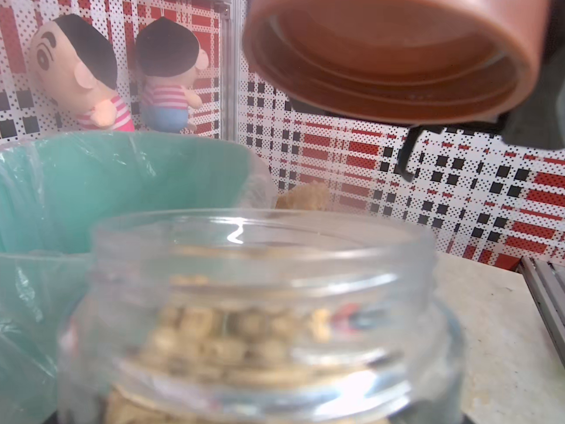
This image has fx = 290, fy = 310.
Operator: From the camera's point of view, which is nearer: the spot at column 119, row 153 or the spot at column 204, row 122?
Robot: The spot at column 119, row 153
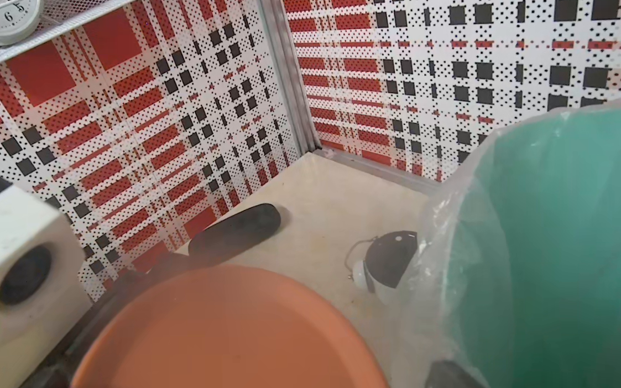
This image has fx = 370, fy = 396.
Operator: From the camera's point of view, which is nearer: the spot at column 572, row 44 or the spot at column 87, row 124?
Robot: The spot at column 572, row 44
